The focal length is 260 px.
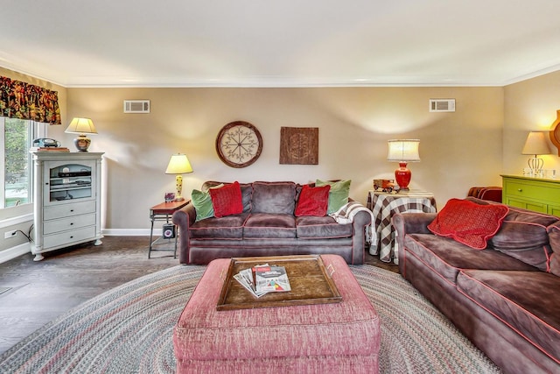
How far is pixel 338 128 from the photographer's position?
402cm

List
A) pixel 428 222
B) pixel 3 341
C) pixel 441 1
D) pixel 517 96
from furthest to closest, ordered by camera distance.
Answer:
pixel 517 96 → pixel 428 222 → pixel 441 1 → pixel 3 341

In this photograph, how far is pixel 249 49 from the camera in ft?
9.75

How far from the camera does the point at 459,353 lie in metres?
1.63

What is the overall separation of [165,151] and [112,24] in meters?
1.93

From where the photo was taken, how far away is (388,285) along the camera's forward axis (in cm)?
248

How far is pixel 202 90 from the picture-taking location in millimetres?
4031

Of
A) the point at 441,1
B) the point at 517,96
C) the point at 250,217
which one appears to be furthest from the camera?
the point at 517,96

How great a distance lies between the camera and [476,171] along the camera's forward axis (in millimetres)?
4012

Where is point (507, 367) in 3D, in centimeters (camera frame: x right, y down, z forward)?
(123, 98, 141)

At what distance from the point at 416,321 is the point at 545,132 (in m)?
3.40

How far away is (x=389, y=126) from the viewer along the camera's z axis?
401 cm

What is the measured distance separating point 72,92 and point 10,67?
2.76 ft

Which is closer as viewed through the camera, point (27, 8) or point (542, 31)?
point (27, 8)

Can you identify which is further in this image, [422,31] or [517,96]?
[517,96]

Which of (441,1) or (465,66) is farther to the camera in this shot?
(465,66)

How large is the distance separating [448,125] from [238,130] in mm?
3224

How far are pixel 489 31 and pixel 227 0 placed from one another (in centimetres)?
253

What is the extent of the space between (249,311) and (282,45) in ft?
8.78

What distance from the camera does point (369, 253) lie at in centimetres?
339

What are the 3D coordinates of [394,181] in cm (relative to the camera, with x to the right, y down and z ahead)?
(172, -8, 391)

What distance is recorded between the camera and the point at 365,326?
1.29m

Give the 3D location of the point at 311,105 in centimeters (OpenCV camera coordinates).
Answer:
(48, -125, 400)
